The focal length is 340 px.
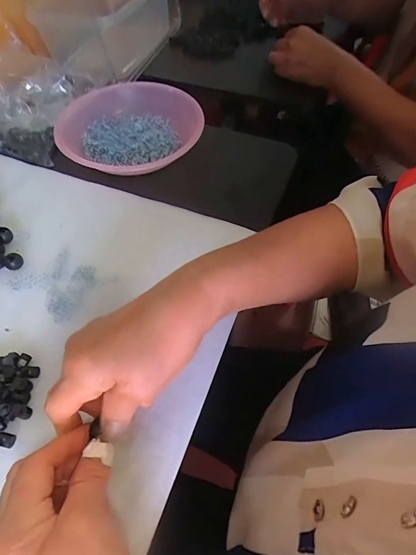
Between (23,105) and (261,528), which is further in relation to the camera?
(23,105)

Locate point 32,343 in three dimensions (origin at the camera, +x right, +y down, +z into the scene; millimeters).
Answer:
(-158, 59, 302)

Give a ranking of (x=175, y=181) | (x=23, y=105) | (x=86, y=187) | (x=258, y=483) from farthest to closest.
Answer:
1. (x=175, y=181)
2. (x=23, y=105)
3. (x=86, y=187)
4. (x=258, y=483)

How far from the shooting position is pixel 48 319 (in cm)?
31.4

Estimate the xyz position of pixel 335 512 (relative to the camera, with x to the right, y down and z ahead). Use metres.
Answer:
(0.081, 0.148, 0.212)

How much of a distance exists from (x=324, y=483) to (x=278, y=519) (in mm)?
58

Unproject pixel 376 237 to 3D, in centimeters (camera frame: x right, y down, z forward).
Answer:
(13.6, -3.2, 27.2)

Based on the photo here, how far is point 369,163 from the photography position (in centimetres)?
65.8

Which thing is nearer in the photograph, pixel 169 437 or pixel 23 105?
pixel 169 437

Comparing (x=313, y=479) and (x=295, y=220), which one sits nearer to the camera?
(x=313, y=479)

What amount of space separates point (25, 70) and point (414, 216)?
20.19 inches

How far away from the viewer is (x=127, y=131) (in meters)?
0.478

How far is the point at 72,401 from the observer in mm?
210

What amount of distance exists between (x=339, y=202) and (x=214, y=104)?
533mm

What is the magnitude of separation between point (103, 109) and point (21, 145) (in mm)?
127

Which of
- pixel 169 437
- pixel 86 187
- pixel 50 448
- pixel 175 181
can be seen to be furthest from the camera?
pixel 175 181

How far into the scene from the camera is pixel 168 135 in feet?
1.558

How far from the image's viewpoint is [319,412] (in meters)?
0.243

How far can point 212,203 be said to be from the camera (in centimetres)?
62.7

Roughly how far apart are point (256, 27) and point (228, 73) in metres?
0.092

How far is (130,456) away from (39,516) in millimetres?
84

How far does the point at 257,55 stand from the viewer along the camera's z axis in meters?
0.613

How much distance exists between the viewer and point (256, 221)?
64.2 cm
